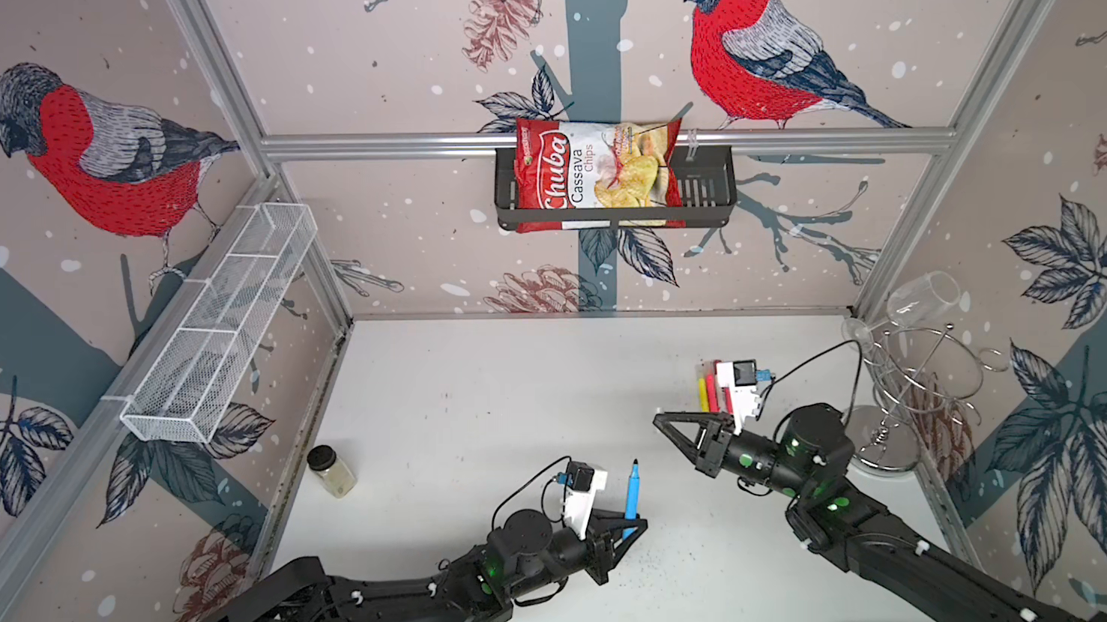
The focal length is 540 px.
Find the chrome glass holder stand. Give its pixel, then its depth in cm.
(927, 377), 103.2 cm
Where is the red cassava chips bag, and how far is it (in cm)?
(569, 174), 89.9 cm
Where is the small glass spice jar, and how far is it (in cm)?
(326, 464), 88.1 cm
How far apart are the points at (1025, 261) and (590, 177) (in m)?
0.662
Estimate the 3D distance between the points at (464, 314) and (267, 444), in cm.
48.8
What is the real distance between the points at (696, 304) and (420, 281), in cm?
63.0
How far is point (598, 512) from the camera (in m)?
0.742
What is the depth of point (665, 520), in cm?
92.3
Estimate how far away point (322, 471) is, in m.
0.895
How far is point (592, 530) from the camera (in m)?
0.692
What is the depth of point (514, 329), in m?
1.258
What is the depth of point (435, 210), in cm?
108.5
